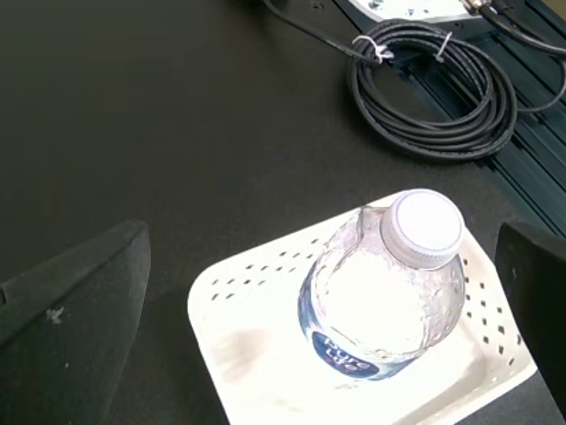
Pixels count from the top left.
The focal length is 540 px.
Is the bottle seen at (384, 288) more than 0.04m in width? yes
